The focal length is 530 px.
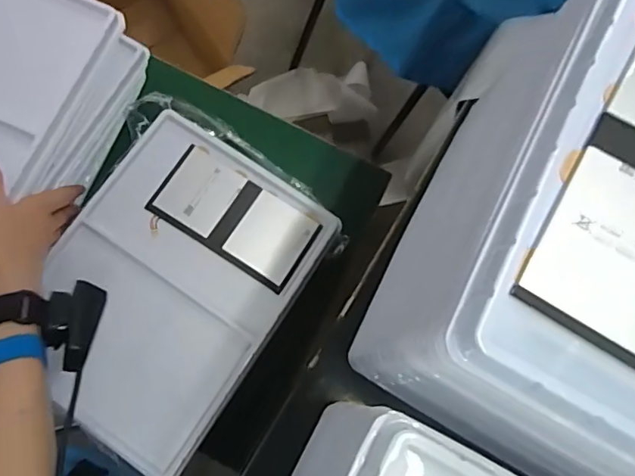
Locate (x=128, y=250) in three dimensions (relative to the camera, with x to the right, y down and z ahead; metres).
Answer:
(-0.204, 0.014, 0.537)

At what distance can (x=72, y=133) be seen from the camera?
49.7 centimetres

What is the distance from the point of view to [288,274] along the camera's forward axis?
1.843ft

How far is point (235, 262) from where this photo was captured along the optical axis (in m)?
0.556

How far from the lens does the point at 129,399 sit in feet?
1.669

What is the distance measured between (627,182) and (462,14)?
1.653ft

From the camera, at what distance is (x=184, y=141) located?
1.885ft

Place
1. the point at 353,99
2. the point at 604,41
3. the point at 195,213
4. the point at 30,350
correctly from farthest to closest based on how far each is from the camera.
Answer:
1. the point at 353,99
2. the point at 195,213
3. the point at 30,350
4. the point at 604,41

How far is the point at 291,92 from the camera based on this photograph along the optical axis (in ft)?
3.643

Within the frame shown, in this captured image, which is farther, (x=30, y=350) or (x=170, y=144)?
(x=170, y=144)

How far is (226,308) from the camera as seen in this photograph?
54.2cm

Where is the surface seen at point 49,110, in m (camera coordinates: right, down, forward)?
(-0.256, -0.122, 0.461)

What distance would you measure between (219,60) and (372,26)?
0.375m

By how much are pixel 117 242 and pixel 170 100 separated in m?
0.211

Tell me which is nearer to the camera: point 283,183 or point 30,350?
point 30,350

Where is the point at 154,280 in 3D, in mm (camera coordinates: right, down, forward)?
(-174, 45, 538)

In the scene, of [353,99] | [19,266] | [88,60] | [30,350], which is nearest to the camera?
[30,350]

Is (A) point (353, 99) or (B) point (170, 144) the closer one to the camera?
(B) point (170, 144)

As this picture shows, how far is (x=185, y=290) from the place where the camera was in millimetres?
541

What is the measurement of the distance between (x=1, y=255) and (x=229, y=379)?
24.8cm

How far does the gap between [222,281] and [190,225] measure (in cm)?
7.1

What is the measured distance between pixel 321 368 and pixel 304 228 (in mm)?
206

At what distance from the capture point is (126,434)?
0.497 meters
